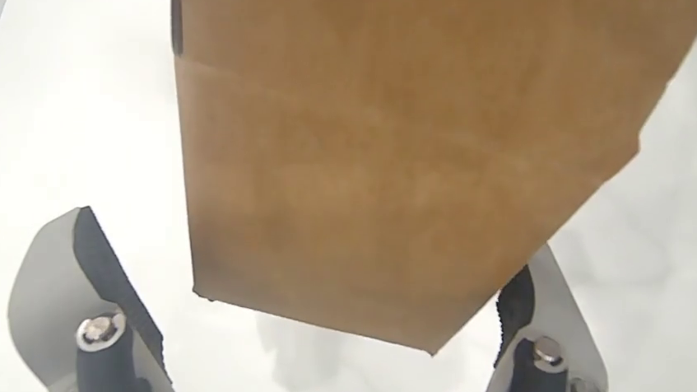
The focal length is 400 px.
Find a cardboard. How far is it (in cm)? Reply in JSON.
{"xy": [432, 33], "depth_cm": 5.1}
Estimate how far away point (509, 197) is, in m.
0.068
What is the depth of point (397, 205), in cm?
7.4
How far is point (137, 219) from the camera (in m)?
0.275
